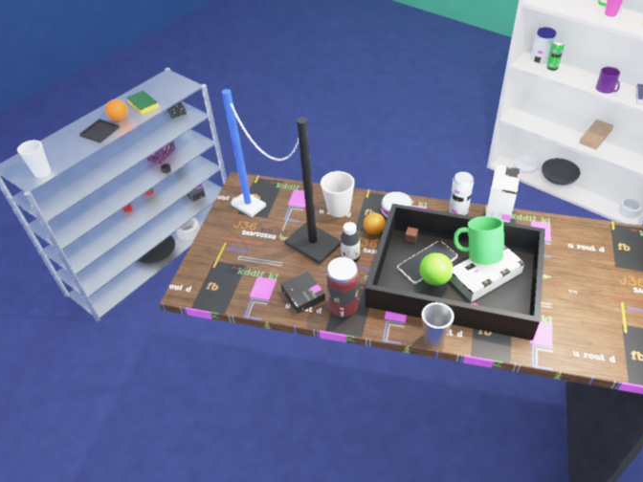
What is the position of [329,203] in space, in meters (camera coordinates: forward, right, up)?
(1.633, 0.023, 0.104)

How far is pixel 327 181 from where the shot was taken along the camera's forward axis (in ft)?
5.421

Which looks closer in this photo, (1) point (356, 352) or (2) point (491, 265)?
(2) point (491, 265)

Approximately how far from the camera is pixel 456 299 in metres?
1.446

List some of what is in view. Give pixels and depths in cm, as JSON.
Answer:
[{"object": "jar", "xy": [343, 287], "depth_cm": 134.7}, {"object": "can", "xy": [461, 193], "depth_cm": 156.3}, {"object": "bottle", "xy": [350, 242], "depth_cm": 149.1}, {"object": "cup", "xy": [436, 318], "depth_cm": 136.4}]

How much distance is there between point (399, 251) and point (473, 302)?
0.788 feet

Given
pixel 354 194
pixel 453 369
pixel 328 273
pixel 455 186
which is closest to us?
pixel 328 273

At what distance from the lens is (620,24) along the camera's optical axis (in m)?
2.289

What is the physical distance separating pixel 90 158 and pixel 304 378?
1207 millimetres

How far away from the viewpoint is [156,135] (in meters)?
2.468

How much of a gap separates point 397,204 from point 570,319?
20.49 inches

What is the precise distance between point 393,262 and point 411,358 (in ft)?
3.010

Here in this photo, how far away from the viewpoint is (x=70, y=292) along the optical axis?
267.0 cm

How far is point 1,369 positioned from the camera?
2.421 m

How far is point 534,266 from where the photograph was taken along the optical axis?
1476 millimetres

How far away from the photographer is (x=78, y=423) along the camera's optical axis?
224.0 centimetres

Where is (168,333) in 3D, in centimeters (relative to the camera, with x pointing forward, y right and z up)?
(249.5, -63.1, -38.3)

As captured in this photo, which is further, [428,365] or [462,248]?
[428,365]
